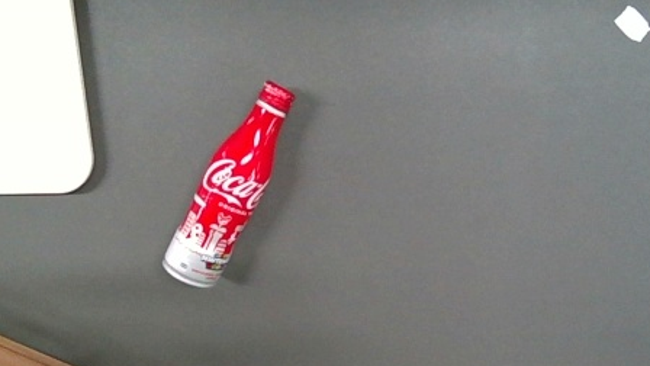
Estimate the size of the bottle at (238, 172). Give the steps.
Physical span ~ 18.5 cm
Opposite edges: (183, 280), (283, 88)
Apparent span = sqrt((283 - 183)**2 + (280 - 88)**2) = 216 px
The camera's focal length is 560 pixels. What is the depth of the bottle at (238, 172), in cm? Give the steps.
Distance = focal length * physical span / apparent span = 560 * 18.5 / 216 = 48.0 cm
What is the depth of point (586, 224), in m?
0.511
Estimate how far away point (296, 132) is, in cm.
50.0
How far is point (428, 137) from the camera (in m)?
0.496
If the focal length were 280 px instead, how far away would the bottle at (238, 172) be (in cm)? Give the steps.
Distance = focal length * physical span / apparent span = 280 * 18.5 / 216 = 24.0 cm
